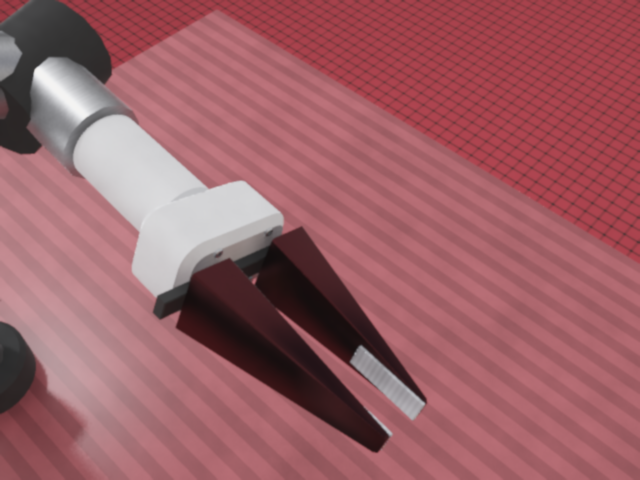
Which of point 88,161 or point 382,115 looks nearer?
point 88,161

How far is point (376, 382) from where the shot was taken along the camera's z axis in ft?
1.040

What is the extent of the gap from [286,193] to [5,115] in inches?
15.29

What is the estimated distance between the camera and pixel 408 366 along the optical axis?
2.027 feet

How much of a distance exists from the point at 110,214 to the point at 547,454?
482 millimetres

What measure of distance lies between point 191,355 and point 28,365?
0.138m

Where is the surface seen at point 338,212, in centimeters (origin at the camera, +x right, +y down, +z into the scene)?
(2.0, -2.9, 72.6)

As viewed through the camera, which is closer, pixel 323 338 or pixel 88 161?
pixel 323 338

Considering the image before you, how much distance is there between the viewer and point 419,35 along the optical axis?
2404 millimetres

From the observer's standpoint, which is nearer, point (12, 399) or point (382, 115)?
point (12, 399)

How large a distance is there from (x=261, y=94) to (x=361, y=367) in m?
0.577

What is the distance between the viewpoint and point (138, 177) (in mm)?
342

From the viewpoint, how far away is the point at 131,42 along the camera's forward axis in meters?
2.364

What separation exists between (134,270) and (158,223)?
0.107ft

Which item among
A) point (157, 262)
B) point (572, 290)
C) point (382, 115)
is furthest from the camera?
point (382, 115)

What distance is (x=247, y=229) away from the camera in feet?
1.078

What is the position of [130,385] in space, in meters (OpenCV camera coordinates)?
(-0.167, 0.128, 0.604)

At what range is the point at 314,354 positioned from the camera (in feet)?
0.972

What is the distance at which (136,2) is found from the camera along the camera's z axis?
250.6cm

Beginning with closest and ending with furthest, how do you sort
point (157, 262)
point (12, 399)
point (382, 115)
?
point (157, 262) → point (12, 399) → point (382, 115)

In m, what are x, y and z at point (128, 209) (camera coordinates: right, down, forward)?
(-0.096, -0.015, 0.345)

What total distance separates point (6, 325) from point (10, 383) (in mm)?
57

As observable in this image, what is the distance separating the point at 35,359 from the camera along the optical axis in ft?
2.029
